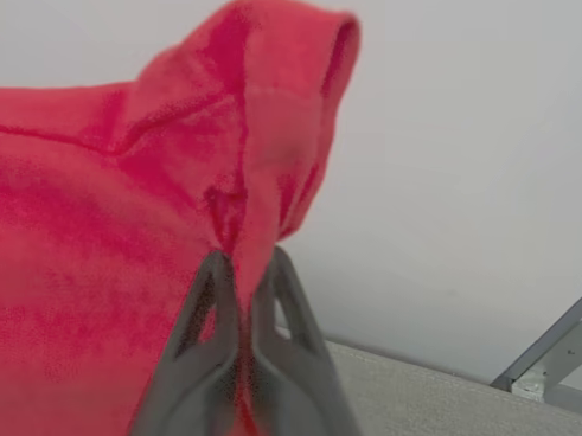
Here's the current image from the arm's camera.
point-to-point distance pixel x=531, y=412–the metal bracket at pixel x=561, y=352 ... 20 cm
camera-nearest of pixel x=462, y=290 and pixel x=479, y=152 ... Pixel x=479, y=152
pixel x=569, y=68 compared to the metal bracket at pixel x=561, y=352, nearer ... Pixel x=569, y=68
pixel x=488, y=190 distance to camera ... 50 cm
